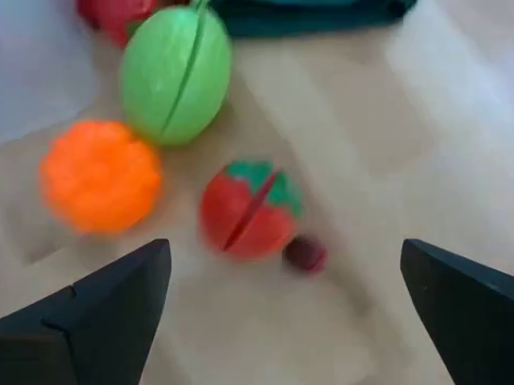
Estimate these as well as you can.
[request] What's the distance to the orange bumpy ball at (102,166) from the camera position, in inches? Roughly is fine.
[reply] Somewhere near 6 in.
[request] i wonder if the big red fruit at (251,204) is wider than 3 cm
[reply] Yes.
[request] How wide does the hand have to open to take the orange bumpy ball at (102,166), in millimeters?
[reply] roughly 49 mm
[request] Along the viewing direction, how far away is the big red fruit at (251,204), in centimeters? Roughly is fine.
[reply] Maybe 14 cm.
